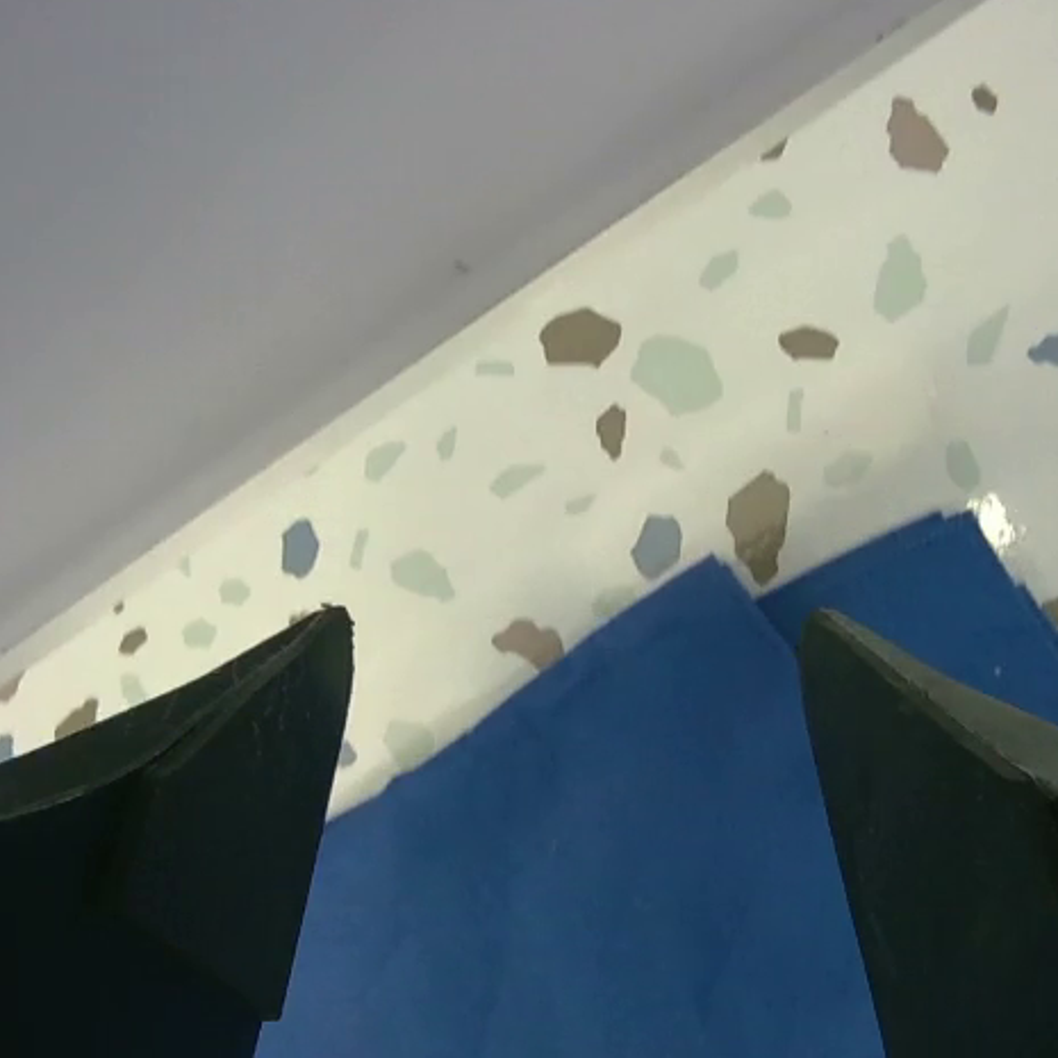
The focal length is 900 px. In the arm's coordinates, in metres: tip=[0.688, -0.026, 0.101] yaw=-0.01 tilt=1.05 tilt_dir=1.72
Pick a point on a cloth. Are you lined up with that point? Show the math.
Cloth: at (601, 881)
Spot straight below the gripper: (660, 644)
Error right in the image ≈ -0.015 m
Error up in the image ≈ -0.057 m
Image right, in the arm's axes = (cos(yaw), sin(yaw)) = (cos(-0.01), sin(-0.01)) = (1.000, -0.010)
Image up, in the arm's axes = (-sin(yaw), cos(yaw)) = (0.010, 1.000)
Move = error right × image right + error up × image up = -0.015 × (1.000, -0.010) + (-0.057) × (0.010, 1.000) = (-0.016, -0.057) m
Target = tip + move = (0.688, -0.026) + (-0.016, -0.057) = (0.672, -0.083) m
Distance to move = √((-0.016)² + (-0.057)²) = 0.059 m
Lined up (within 0.02 m)? 0.059 ≥ 0.02, so no
